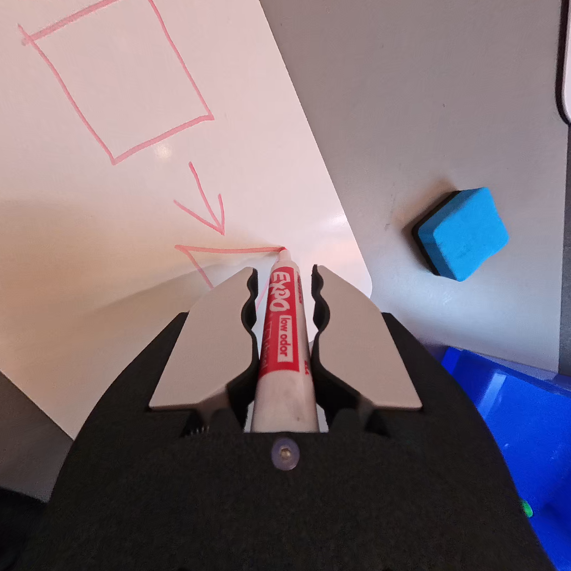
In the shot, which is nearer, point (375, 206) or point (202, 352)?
point (202, 352)

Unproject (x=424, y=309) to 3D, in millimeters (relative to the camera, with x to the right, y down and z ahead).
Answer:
(116, 20, 199)

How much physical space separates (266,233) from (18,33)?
0.146m

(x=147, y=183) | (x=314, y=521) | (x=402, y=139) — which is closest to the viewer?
(x=314, y=521)

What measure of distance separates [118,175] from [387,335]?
15.7cm

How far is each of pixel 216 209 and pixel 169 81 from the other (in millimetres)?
68

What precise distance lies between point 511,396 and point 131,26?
41.2 centimetres

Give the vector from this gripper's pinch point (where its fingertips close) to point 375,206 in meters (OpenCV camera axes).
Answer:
(0.064, -0.048, 0.025)

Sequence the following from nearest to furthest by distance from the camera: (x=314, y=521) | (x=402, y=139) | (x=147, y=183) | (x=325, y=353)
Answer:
(x=314, y=521) → (x=325, y=353) → (x=147, y=183) → (x=402, y=139)

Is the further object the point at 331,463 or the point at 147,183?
the point at 147,183

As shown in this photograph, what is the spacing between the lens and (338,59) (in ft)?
0.470

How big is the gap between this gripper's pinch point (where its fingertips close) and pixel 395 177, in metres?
0.105

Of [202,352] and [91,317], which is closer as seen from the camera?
[202,352]

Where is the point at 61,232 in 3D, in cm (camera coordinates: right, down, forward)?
(-12.3, -2.9, 13.2)

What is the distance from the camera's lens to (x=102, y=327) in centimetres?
14.7

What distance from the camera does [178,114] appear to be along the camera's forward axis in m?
0.132

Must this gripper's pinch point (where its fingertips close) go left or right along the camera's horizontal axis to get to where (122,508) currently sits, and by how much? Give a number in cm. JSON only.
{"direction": "left", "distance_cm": 2.9}

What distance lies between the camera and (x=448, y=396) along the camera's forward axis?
0.064 metres

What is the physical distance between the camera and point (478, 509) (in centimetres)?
4.3

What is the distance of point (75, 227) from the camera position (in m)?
0.133

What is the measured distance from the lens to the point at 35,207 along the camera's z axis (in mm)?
127

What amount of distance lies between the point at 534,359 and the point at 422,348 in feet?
0.890

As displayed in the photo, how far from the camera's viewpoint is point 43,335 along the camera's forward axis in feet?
0.464

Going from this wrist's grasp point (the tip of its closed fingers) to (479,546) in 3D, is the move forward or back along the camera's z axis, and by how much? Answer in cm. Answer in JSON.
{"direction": "back", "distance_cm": 10.6}

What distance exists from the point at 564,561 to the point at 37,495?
50.1 cm

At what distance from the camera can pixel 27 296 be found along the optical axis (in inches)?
5.32

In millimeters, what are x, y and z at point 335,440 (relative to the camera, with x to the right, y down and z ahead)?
(11, 33, 52)
